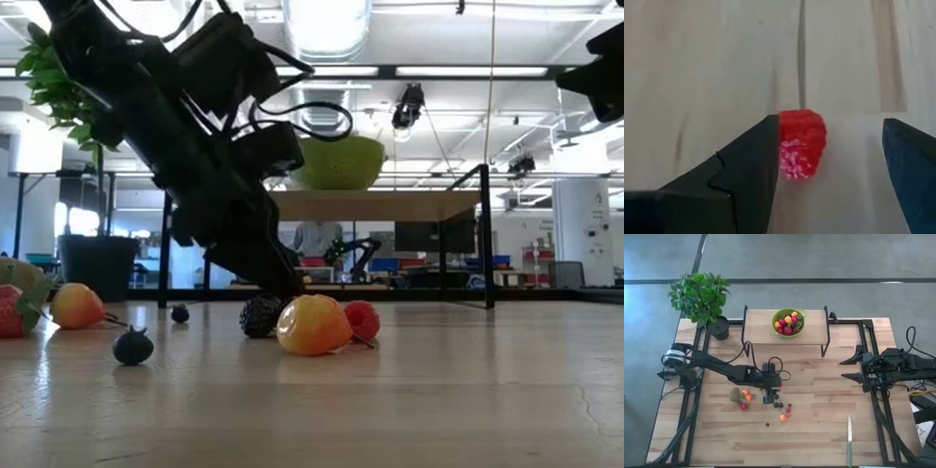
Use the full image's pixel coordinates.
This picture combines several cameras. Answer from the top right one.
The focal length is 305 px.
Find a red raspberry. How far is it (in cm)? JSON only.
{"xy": [801, 143], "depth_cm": 11.3}
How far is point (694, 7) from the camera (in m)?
0.158
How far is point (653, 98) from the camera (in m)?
0.142
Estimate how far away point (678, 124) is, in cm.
13.6
